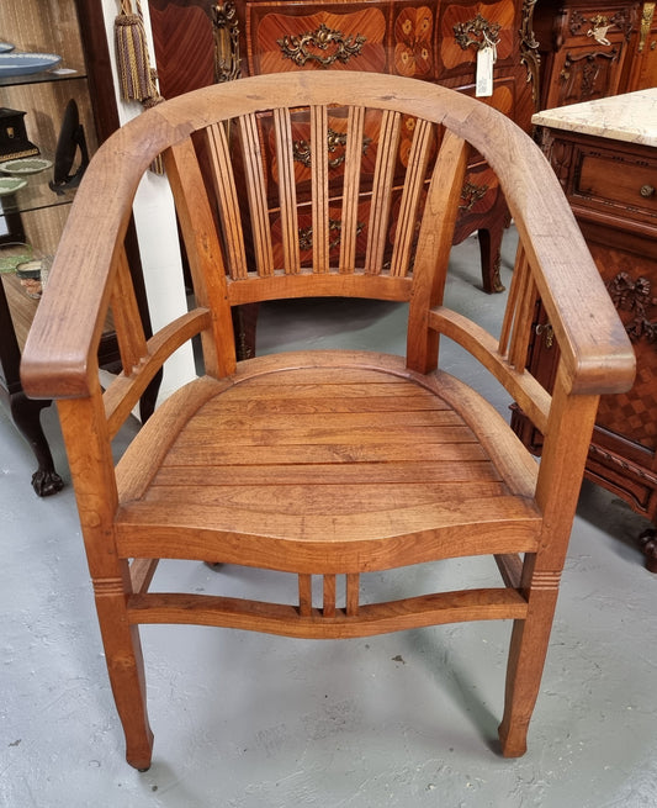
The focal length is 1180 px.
### Would you mind estimating how wide the wooden armrest near x=563, y=270 is in m?
0.06 metres

### Across, is the white price tag near x=485, y=72 bigger than 0.04 metres? (Y/N)
N

### Give an estimate of the overall length of the chair seat near x=319, y=470. (Unit: m)
0.50 metres

### I'd like the real length of the white price tag near x=485, y=72, please. (Unit: m)
0.10 metres

